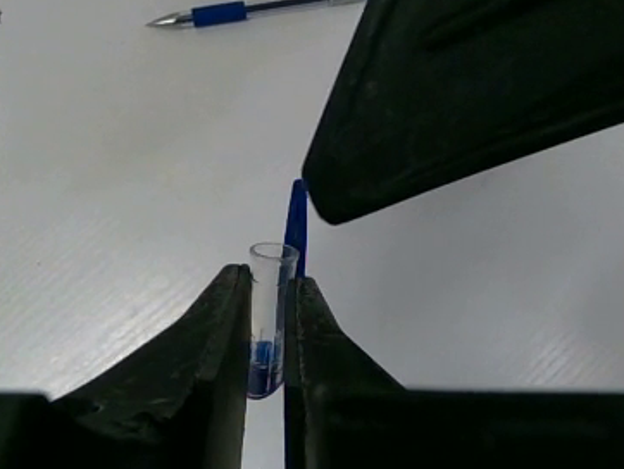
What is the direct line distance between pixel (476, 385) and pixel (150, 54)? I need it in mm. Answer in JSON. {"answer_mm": 248}
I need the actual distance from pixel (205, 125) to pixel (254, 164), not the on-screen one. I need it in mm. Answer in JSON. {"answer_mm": 34}
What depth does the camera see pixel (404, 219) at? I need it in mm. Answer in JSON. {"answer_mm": 366}
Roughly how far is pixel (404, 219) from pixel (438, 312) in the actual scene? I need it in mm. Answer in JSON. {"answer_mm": 53}
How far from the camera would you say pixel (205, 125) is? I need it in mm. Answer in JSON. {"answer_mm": 361}
